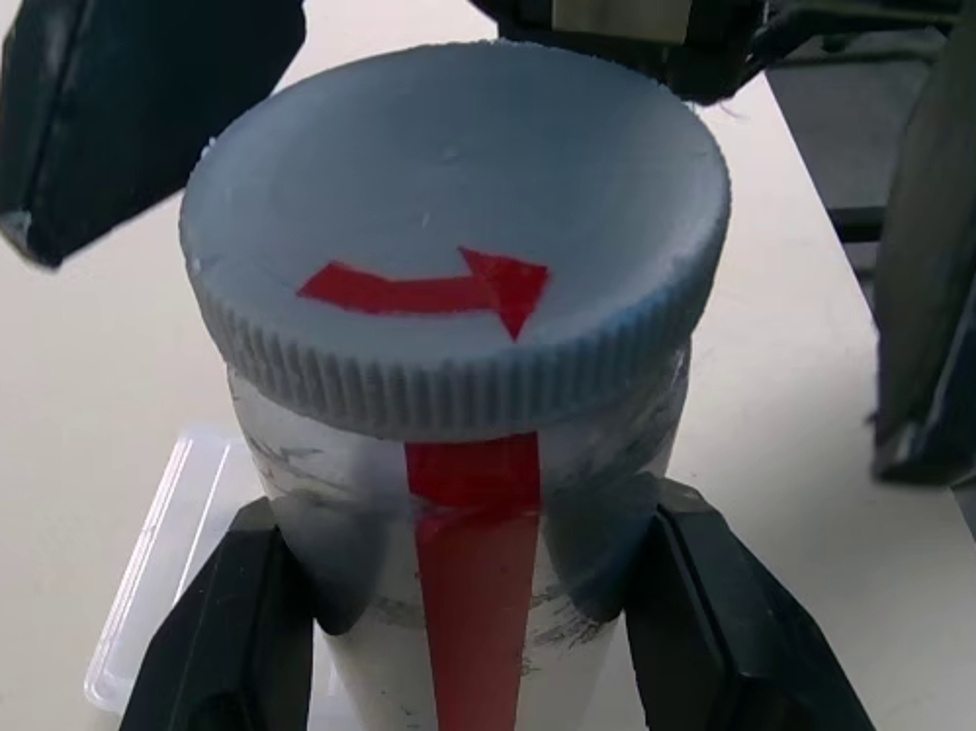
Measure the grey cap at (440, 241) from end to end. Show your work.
Real size ≈ 4.7 cm
Edges: (182, 241), (720, 241)
Apparent size = 720 − 182 = 538 px
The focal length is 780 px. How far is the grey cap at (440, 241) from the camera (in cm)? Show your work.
Depth = focal length × real size / apparent size = 780 × 4.7 / 538 = 6.8 cm
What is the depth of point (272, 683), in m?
0.089
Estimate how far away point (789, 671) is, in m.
0.076
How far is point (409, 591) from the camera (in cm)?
8.6
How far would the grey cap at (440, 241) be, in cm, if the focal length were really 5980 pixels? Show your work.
Depth = focal length × real size / apparent size = 5980 × 4.7 / 538 = 52.2 cm
